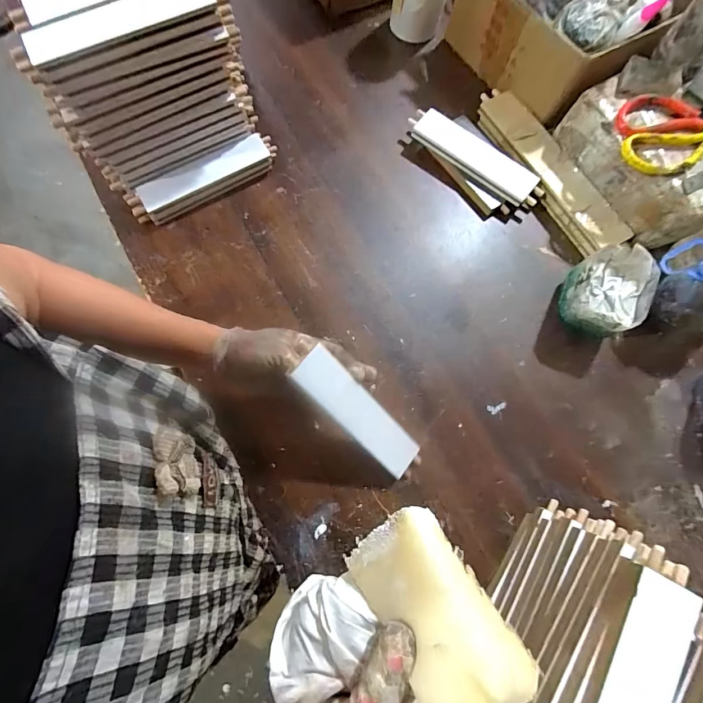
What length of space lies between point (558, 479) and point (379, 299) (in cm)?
32.0

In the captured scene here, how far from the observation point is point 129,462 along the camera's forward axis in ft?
0.717

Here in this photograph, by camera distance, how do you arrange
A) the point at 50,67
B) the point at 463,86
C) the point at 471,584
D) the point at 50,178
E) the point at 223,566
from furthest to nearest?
the point at 50,178 → the point at 463,86 → the point at 50,67 → the point at 223,566 → the point at 471,584

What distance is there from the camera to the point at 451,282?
0.536 metres

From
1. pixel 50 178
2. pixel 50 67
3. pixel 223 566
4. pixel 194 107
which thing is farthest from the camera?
pixel 50 178

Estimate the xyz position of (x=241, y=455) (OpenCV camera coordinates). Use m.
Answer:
(-0.140, 0.131, 0.459)

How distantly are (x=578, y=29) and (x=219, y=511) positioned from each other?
682 millimetres

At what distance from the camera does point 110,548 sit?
19.1 cm

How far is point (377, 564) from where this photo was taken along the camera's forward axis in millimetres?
220

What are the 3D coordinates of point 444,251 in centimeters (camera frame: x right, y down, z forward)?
(13.2, -14.2, 54.8)

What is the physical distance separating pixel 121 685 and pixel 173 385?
0.171 m

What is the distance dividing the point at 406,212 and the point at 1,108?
1952mm

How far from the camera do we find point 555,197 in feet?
1.802

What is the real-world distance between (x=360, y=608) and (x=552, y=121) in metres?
0.675

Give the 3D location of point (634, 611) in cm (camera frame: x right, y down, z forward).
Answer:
(21.5, 19.9, 29.9)

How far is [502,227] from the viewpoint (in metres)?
0.563

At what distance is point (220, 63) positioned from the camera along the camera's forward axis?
43.8 centimetres

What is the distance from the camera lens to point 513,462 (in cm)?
48.4

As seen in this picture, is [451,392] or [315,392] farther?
[451,392]

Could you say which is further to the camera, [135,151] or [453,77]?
[453,77]

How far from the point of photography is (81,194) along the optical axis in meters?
1.459

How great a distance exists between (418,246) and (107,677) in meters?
0.533
